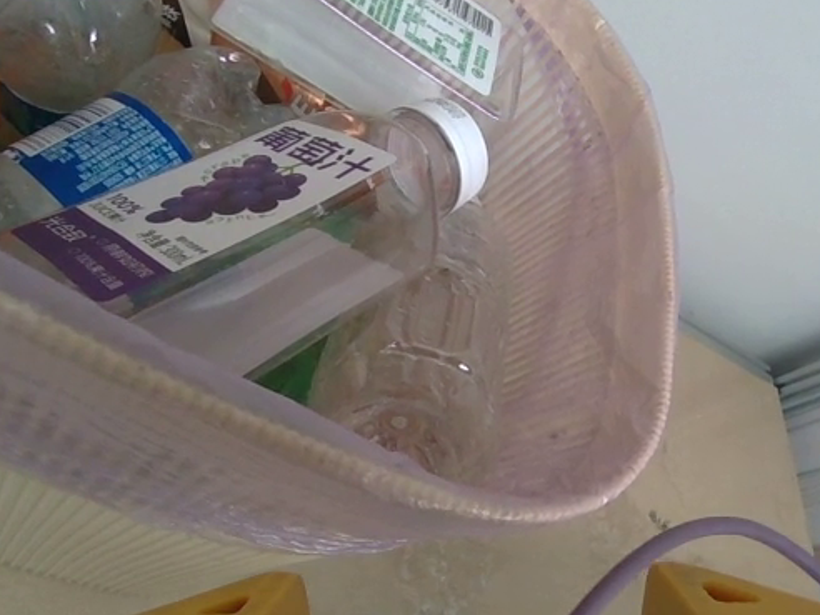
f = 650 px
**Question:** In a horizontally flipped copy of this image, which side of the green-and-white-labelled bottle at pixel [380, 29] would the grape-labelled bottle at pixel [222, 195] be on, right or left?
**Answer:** right

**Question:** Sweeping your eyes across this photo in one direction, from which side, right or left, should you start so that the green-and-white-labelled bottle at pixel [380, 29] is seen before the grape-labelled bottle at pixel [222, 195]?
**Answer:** right

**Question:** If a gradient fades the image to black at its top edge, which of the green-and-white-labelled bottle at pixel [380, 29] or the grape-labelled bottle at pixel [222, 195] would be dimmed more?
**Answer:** the green-and-white-labelled bottle

